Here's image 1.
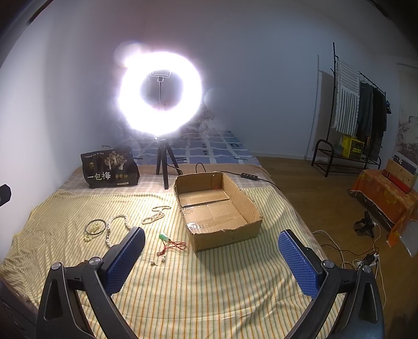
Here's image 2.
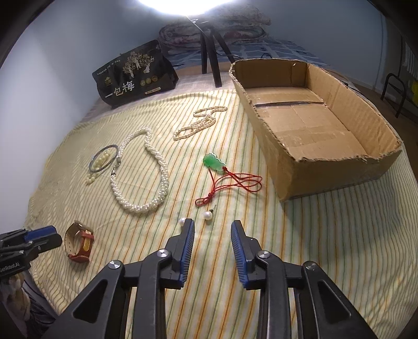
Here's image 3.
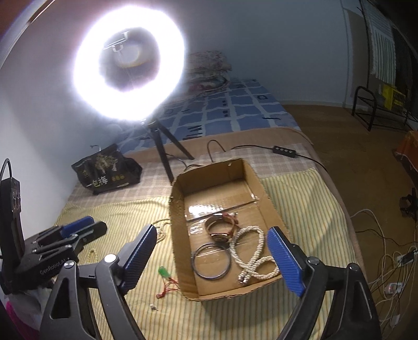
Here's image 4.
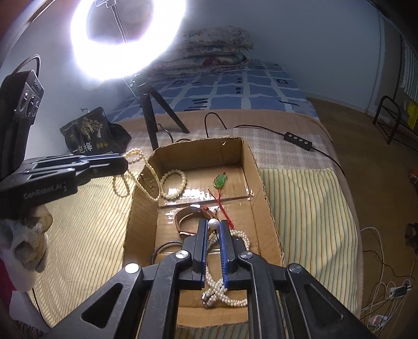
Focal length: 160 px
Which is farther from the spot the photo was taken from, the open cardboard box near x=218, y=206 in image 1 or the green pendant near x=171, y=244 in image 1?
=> the open cardboard box
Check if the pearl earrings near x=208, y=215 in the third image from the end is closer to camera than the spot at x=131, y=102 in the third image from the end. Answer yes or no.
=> yes
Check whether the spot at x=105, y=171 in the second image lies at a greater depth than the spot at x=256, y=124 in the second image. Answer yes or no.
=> yes
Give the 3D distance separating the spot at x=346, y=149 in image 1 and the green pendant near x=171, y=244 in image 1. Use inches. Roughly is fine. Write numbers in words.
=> eighty-eight inches
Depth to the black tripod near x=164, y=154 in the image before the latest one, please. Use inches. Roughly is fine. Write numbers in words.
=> sixteen inches
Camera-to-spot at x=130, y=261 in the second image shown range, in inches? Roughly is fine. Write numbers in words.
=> five inches
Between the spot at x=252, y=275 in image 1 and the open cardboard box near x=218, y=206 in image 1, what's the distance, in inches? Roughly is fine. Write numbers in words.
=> nine inches
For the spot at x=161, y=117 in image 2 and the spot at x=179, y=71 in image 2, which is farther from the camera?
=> the spot at x=179, y=71 in image 2
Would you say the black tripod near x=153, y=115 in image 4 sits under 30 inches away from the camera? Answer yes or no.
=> yes
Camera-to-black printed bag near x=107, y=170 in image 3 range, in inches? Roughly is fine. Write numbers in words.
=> seventeen inches
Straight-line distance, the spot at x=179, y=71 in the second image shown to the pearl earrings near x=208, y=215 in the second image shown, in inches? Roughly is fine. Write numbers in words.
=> twenty-one inches
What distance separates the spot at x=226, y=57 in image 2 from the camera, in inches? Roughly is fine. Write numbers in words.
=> twenty-two inches
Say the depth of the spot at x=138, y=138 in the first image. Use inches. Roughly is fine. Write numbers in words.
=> forty-nine inches
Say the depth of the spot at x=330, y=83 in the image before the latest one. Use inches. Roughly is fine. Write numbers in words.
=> forty-five inches
